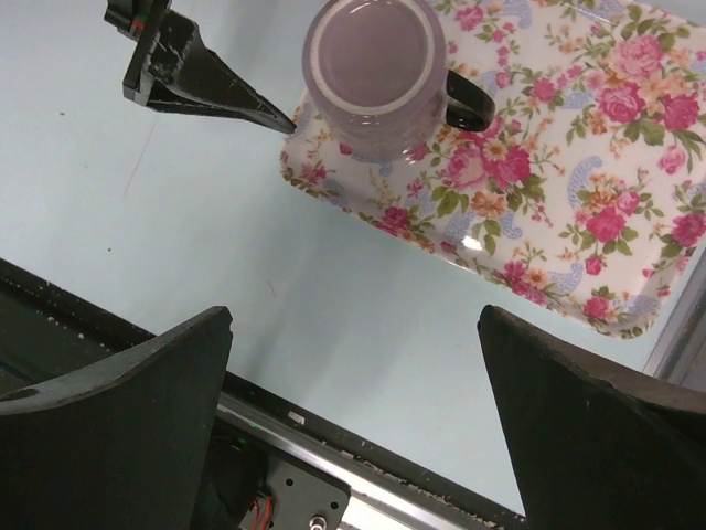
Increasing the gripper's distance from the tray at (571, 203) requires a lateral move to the left.
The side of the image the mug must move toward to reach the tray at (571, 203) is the right.
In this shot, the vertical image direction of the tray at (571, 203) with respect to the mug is down.
